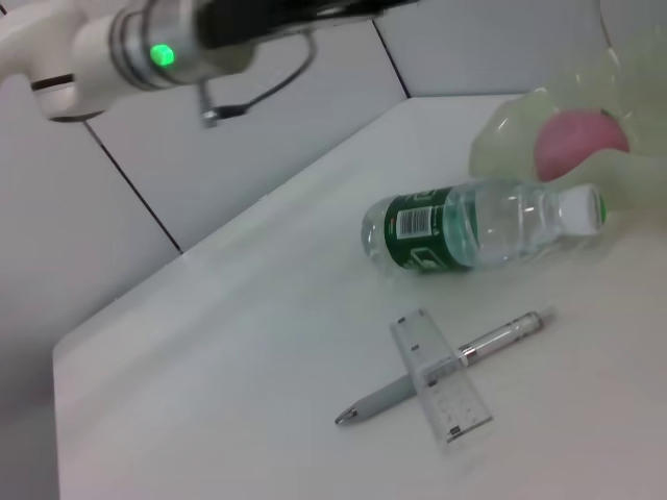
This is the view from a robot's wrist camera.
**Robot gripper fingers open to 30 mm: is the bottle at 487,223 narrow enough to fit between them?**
No.

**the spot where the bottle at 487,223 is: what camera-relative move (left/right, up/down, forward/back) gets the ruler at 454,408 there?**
Right: 36 mm, then up: 108 mm, then forward: 74 mm.

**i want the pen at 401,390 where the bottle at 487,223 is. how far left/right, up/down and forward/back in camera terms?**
Right: 63 mm, then up: 104 mm, then forward: 45 mm.

